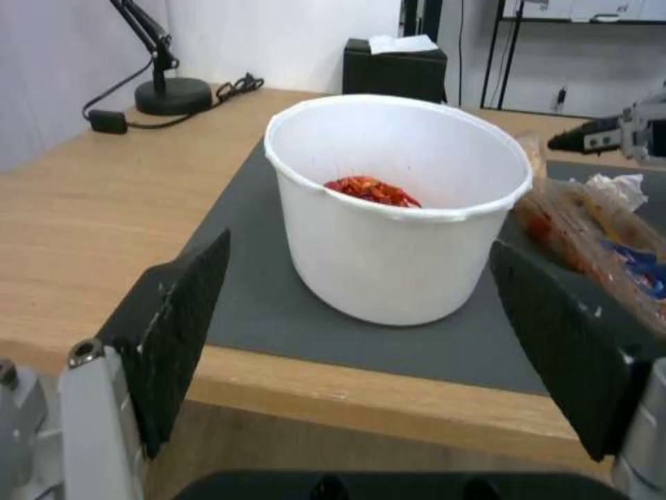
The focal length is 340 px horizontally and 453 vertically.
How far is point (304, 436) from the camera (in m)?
1.061
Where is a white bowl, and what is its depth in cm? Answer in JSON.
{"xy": [387, 264], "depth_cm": 23.8}
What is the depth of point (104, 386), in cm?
6.7
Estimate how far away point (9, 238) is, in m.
0.340
